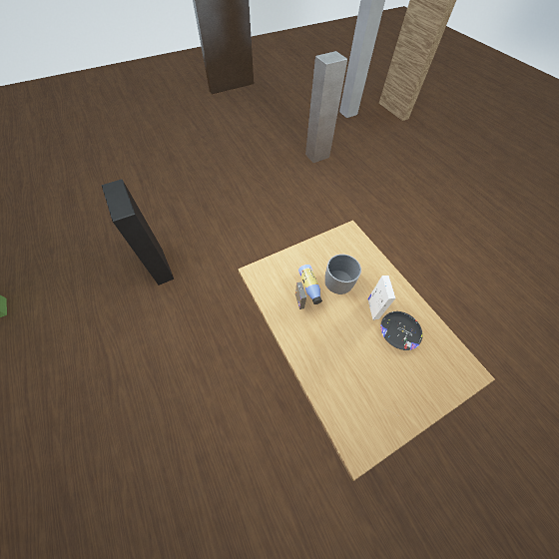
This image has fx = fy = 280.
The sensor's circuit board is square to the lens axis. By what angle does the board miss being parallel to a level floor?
31 deg
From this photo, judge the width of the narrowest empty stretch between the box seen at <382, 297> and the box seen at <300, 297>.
22.0 cm
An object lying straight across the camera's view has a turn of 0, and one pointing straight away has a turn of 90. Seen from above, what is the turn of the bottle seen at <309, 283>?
74 deg
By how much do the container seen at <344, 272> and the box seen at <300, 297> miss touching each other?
9.3 cm
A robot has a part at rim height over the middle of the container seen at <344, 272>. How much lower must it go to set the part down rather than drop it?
8.8 cm
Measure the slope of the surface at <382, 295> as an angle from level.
89 deg
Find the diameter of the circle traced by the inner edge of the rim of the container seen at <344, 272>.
10.3 cm
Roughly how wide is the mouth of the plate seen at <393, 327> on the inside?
12.2 cm
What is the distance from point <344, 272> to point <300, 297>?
23.4 cm
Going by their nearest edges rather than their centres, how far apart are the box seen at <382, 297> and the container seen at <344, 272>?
5.8 cm
